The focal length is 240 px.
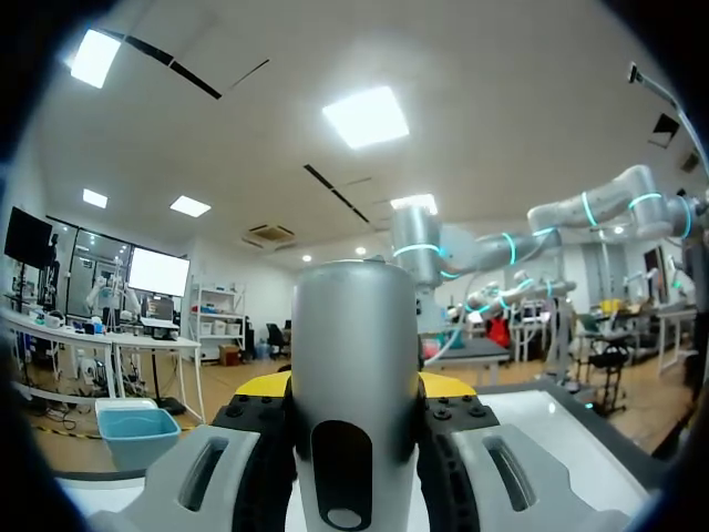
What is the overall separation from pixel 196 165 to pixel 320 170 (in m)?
1.526

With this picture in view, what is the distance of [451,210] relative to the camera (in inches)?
130.94

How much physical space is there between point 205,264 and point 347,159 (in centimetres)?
370.9

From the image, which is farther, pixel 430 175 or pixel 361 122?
pixel 430 175

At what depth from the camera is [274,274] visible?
18.449 feet

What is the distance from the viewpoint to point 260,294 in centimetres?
523.4

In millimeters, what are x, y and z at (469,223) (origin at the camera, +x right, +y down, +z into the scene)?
(1892, -894, 3706)

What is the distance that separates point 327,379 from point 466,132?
241.5 cm

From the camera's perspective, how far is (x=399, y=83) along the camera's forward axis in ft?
4.331

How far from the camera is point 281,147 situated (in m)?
2.031

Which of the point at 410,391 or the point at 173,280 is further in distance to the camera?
the point at 173,280

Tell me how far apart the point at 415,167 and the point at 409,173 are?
0.123 meters

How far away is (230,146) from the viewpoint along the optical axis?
187.3cm

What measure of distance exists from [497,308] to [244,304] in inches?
187.53

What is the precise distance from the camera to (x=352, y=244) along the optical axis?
4.828 meters

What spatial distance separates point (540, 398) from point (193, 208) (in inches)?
167.71

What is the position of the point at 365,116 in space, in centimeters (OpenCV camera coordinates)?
(3.9, -130.3, 162.3)

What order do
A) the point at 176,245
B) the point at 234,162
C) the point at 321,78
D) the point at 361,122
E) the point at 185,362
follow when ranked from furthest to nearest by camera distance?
the point at 176,245, the point at 185,362, the point at 234,162, the point at 361,122, the point at 321,78

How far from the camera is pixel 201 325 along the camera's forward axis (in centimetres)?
356.9

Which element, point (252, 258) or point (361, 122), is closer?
point (361, 122)

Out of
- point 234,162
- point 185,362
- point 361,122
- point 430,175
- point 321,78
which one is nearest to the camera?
point 321,78

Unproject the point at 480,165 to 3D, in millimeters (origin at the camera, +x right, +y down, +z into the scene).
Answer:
(1375, -1251, 2230)

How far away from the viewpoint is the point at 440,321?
42.3cm
